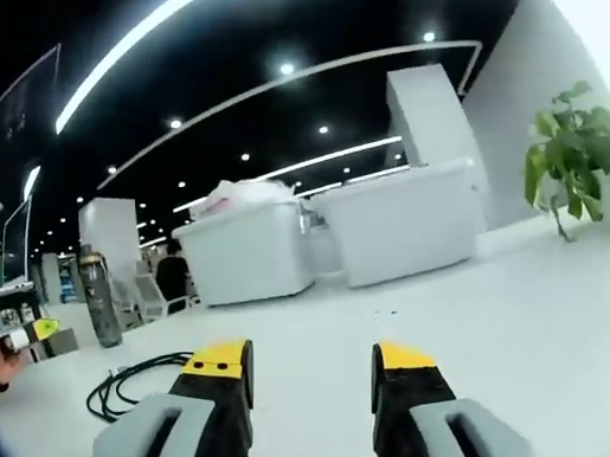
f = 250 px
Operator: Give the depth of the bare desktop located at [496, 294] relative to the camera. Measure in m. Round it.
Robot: 0.3 metres
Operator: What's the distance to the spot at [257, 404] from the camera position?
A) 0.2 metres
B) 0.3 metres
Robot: A
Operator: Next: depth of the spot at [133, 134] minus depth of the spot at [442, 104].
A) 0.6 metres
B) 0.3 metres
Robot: A
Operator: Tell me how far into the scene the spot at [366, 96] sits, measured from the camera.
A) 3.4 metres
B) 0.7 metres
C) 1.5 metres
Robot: A
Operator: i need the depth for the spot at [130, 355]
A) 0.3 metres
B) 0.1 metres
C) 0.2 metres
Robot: A
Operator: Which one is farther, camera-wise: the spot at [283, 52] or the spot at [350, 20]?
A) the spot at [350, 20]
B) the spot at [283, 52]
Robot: B
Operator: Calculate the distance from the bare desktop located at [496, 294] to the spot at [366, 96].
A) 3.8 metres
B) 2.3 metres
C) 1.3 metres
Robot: A
